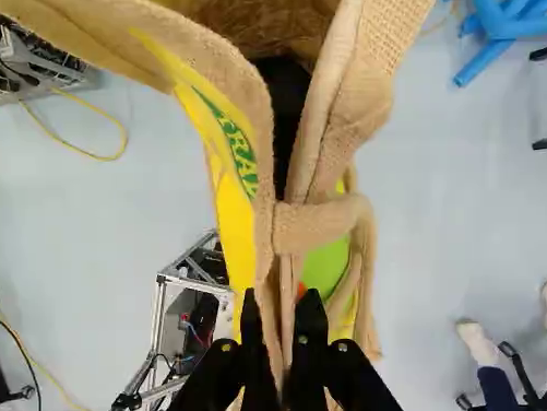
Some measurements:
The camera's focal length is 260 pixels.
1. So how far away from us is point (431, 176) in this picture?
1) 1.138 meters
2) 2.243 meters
1
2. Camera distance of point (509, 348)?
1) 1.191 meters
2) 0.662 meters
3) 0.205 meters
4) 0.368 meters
1
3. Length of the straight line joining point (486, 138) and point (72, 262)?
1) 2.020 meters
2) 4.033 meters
1
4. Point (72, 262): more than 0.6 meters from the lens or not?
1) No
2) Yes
2
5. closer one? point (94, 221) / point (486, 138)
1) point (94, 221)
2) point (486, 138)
2
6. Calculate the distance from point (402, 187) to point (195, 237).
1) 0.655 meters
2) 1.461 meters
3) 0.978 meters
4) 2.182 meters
3
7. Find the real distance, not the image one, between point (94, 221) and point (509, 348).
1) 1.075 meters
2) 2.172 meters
2
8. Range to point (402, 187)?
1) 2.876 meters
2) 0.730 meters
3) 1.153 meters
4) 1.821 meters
3
